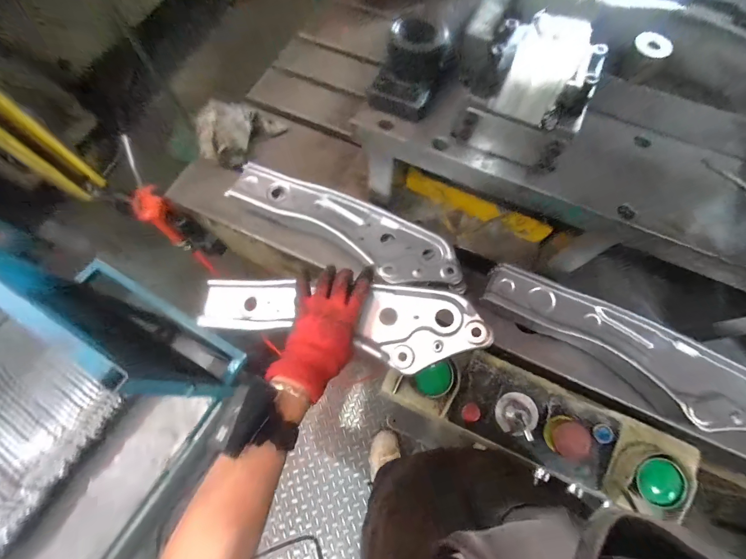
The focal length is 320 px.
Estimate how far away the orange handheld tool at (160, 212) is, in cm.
69.9
